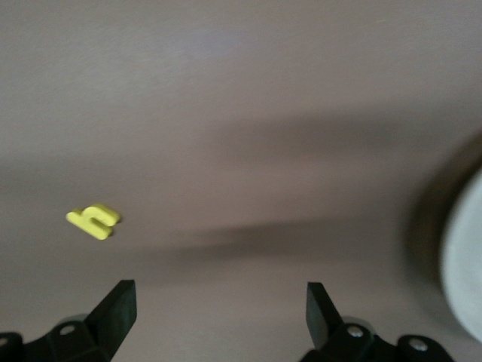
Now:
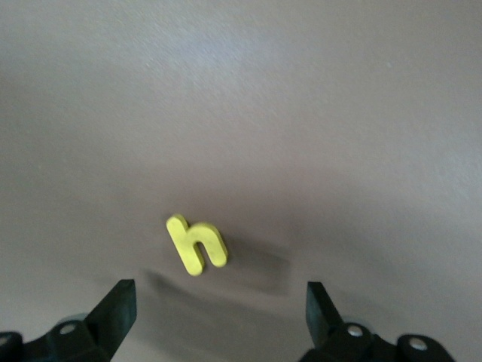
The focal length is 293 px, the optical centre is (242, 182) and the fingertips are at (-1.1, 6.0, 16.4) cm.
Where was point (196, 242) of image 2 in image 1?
[91, 218]
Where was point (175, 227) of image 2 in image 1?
[73, 217]
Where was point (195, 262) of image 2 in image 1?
[99, 231]
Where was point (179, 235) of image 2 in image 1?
[79, 220]
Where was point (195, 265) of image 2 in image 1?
[100, 233]
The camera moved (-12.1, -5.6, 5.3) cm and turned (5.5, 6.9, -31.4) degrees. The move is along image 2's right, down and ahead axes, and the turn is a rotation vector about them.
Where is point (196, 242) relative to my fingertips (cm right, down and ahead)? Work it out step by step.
Same point in image 1: (91, 218)
Lens distortion: small
Without the rotation = (91, 218) rotated by (-5.5, -6.9, 31.4) degrees = (40, 148)
Disparity in x = 40 - 196 = -156 px
Pixels from centre = 40 - 242 = -202 px
Depth = (focal length · move right - pixels from centre · move ahead) / disparity = (293 · (-12.1) - (-202) · 5.3) / (-156) = (-3545.3 - (-1070.6)) / (-156) = -2474.7 / (-156) = 15.9 cm
Right of the camera = (x - centre x) · depth / focal length = (196 - 242) · 15.9 / 293 = -2.5 cm
Down from the camera = (y - centre y) · depth / focal length = (242 - 182) · 15.9 / 293 = 3.3 cm
From the fingertips = (right, down, depth) - fingertips = (-2.5, 3.3, 15.9) - (-1.1, 6.0, 16.4) = (-1.4, -2.7, -0.5) cm
If I closed now, would that point be between the fingertips? no
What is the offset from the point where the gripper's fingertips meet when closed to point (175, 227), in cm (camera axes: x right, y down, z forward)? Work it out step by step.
Same point in image 1: (73, 217)
Lens distortion: small
Without the rotation = (73, 217) rotated by (-5.5, -6.9, 31.4) degrees = (23, 137)
Disparity in x = 23 - 175 = -152 px
Pixels from centre = 23 - 242 = -219 px
Depth = (focal length · move right - pixels from centre · move ahead) / disparity = (293 · (-12.1) - (-219) · 5.3) / (-152) = (-3545.3 - (-1160.7)) / (-152) = -2384.6 / (-152) = 15.7 cm
Right of the camera = (x - centre x) · depth / focal length = (175 - 242) · 15.7 / 293 = -3.6 cm
Down from the camera = (y - centre y) · depth / focal length = (227 - 182) · 15.7 / 293 = 2.4 cm
From the fingertips = (right, down, depth) - fingertips = (-3.6, 2.4, 15.7) - (-1.1, 6.0, 16.4) = (-2.5, -3.6, -0.7) cm
If I closed now, would that point be between the fingertips? no
